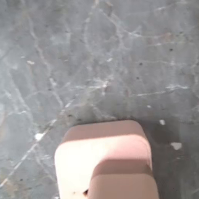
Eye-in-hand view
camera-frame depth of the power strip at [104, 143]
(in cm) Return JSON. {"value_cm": 11.4}
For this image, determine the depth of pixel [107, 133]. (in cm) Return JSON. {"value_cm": 11.8}
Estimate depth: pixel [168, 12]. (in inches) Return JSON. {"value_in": 5.0}
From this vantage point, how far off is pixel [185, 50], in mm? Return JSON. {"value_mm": 132}
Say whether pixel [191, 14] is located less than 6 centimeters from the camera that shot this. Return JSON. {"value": false}
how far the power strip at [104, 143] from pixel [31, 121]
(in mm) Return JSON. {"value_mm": 47}
